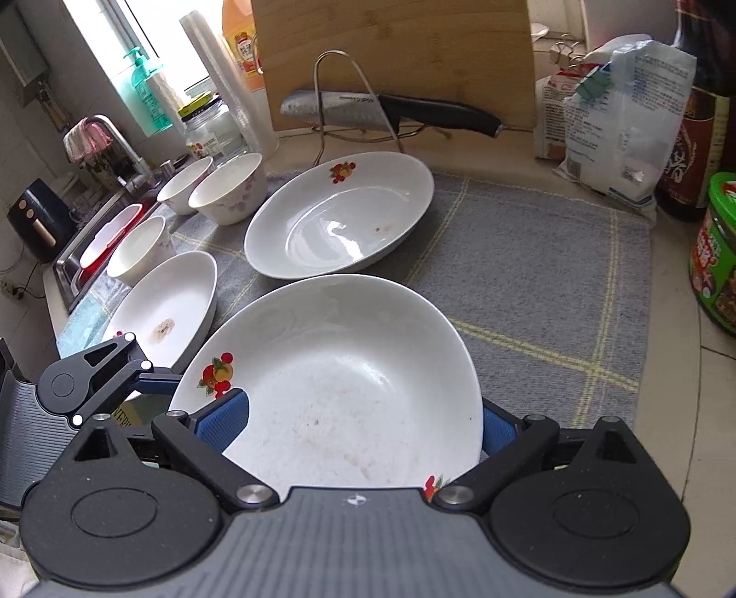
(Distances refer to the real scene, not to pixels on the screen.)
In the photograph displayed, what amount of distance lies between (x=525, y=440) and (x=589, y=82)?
28.1 centimetres

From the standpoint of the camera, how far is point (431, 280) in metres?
0.247

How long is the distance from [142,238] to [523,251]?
1.578 feet

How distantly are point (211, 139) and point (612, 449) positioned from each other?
2.148 feet

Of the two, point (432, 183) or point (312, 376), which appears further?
point (432, 183)

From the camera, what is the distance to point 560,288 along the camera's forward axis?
20.4cm

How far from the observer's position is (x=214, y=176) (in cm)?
42.0

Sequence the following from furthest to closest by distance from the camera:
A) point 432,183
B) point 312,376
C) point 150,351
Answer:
point 150,351 → point 432,183 → point 312,376

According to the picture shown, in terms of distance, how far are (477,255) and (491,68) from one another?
0.603 feet

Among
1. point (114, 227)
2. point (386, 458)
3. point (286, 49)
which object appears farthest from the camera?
point (114, 227)

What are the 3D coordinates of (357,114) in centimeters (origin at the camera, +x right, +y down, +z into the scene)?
(0.1, -22.5, 34.1)

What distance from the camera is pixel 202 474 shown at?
0.061 meters

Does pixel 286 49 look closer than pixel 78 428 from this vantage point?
No

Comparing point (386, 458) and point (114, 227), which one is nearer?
point (386, 458)

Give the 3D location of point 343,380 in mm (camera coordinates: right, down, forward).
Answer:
(-7, 34, 165)

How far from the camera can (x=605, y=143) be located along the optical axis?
0.663ft

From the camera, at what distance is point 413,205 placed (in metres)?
0.281

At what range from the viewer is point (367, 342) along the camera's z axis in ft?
0.537

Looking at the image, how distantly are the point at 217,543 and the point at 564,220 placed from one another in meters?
0.298

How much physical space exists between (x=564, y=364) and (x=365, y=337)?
12.0 cm

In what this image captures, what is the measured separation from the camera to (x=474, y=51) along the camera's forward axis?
233 millimetres

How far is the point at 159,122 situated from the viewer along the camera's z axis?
0.752 metres

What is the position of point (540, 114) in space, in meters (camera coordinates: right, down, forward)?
(0.182, -0.197, 0.260)
